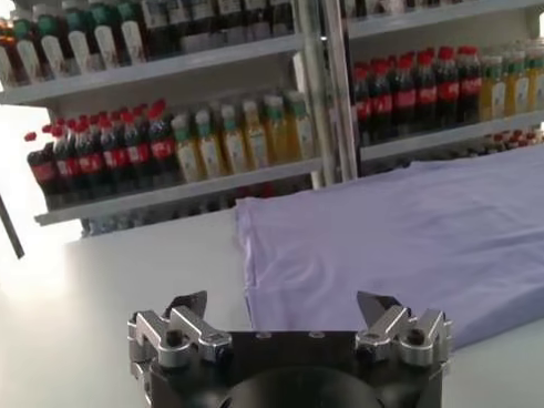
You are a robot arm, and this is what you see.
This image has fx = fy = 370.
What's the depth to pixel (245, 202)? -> 24 inches
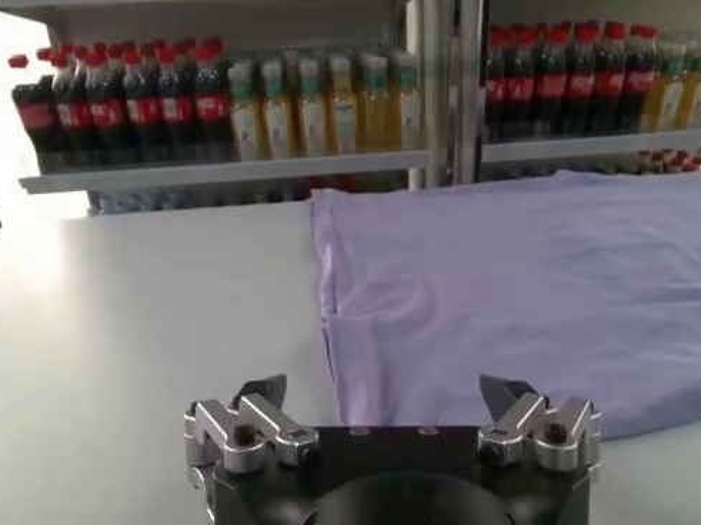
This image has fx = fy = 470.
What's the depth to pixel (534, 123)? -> 43 inches
